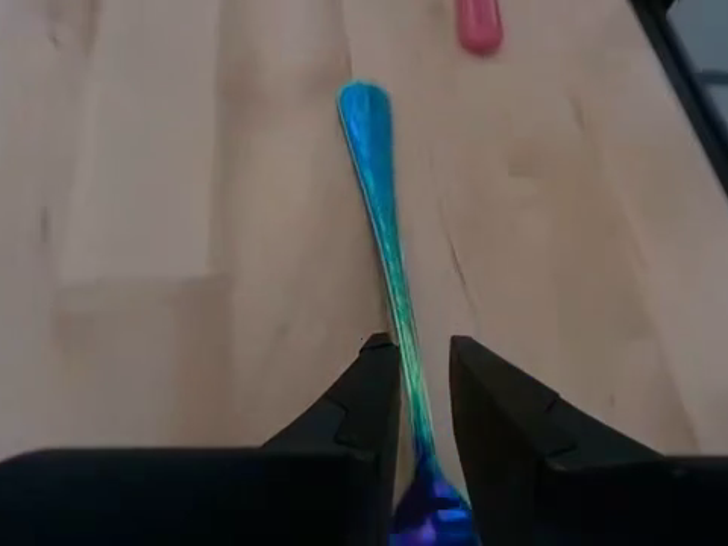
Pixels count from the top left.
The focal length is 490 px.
Taking the spot at pixel 528,507 as the reference, how far behind it is the spot at pixel 721,196 in depth in cm? Just the number.

13.1

I'm trying to figure out if the spot at pixel 364,423 or the blue fork located at 385,228 is closer to the camera. Which?

spot at pixel 364,423

Find the distance between the spot at pixel 504,43 and the camera. [cm] Just the number.

21.6

In three-dimensional space, how far apart are the blue fork located at 385,228 and the spot at pixel 721,196 in cm? Just the number.

14.6

